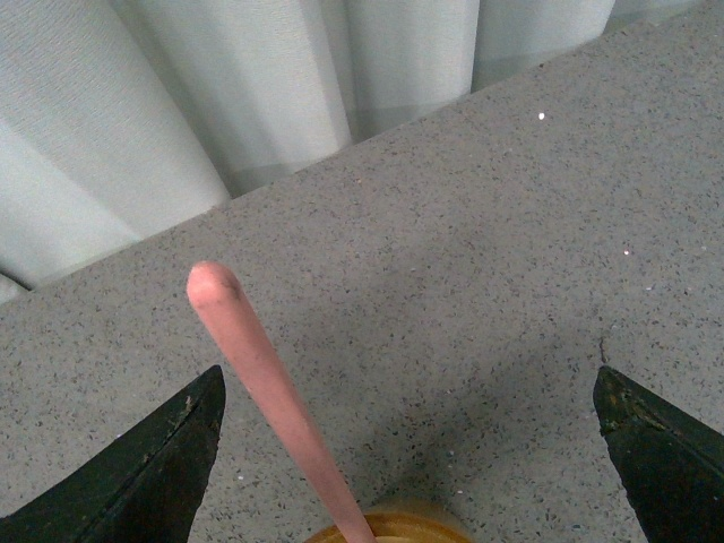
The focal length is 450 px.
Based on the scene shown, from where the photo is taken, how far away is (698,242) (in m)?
0.286

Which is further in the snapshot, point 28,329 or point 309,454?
point 28,329

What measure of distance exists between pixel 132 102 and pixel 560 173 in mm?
282

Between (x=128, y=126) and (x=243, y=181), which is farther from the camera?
(x=243, y=181)

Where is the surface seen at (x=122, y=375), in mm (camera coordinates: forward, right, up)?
(295, -158, -65)

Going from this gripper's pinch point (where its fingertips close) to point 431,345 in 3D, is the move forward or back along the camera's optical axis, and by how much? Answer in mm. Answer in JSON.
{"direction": "forward", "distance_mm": 179}

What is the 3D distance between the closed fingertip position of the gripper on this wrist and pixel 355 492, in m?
0.178

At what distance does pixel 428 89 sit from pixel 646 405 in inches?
13.33

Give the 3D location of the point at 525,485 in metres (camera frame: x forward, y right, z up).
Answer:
(0.241, 0.088, -0.112)

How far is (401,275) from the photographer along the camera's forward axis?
0.302m

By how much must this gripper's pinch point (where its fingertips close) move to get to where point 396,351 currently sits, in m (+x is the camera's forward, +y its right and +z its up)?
(0.180, 0.013, -0.023)

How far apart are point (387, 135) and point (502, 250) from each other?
0.432 ft

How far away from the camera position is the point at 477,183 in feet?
1.068

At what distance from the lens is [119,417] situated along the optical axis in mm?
283

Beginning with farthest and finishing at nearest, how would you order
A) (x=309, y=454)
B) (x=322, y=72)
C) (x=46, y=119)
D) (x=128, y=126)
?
(x=322, y=72) > (x=128, y=126) > (x=46, y=119) > (x=309, y=454)

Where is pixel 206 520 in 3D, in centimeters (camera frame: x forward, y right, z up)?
(25.2, -8.8, -13.7)

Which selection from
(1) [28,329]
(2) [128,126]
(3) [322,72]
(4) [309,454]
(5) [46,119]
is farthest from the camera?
(1) [28,329]

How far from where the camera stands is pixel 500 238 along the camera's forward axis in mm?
305

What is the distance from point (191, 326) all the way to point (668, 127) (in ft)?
1.212

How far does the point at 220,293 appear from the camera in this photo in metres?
0.074

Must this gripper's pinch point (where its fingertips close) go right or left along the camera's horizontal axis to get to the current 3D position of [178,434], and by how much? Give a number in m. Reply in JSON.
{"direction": "left", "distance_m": 0.040}

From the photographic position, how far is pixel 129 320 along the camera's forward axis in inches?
12.26

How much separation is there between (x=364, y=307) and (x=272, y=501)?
4.99 inches

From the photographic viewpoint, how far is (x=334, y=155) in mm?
352

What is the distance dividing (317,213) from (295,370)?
116 mm

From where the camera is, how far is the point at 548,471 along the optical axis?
0.243 m

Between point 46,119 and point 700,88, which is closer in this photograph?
point 46,119
